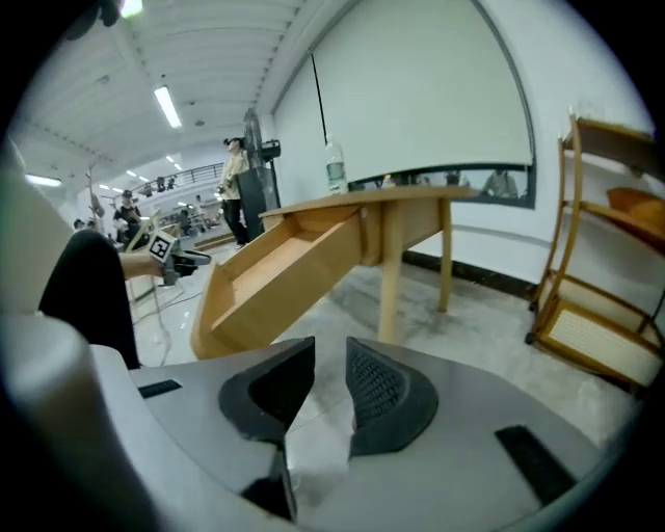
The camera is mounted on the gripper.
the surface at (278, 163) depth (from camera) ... 106.7 inches
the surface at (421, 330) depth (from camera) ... 19.7 inches
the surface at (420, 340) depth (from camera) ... 18.3 inches
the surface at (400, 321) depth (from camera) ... 22.2 inches
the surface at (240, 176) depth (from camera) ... 67.5 inches
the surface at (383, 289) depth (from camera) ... 11.2 inches
